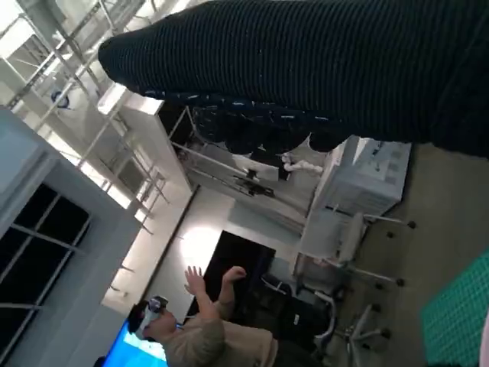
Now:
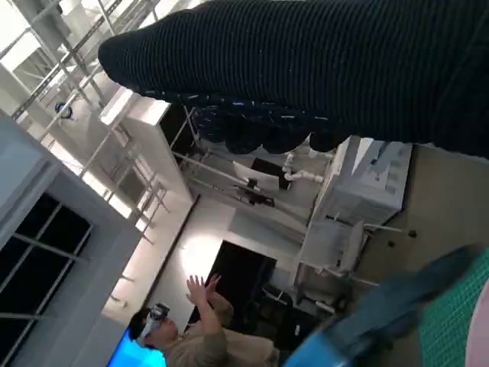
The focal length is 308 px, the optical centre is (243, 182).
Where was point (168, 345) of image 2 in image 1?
[167, 337]
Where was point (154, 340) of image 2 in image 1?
[153, 332]
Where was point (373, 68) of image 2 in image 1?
on the gripper
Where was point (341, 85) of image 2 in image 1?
on the gripper
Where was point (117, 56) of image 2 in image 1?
on the gripper
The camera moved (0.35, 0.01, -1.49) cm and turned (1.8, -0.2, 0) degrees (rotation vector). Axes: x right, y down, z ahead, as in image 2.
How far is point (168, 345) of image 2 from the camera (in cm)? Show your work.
Same point in image 1: (167, 337)
Lens distortion: small
With the camera's turn undone = (167, 337) rotated by (-1.8, 0.2, 0) degrees = (167, 349)
Parallax in y = 349 - 345 = 4 px, too small to triangulate
Depth ≈ 138.6 cm
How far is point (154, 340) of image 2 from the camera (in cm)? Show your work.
Same point in image 1: (153, 332)
Lens distortion: small
With the camera's turn undone = (153, 332) rotated by (-1.8, 0.2, 0) degrees = (153, 344)
Parallax in y = 344 - 340 = 4 px, too small to triangulate
Depth ≈ 139.5 cm
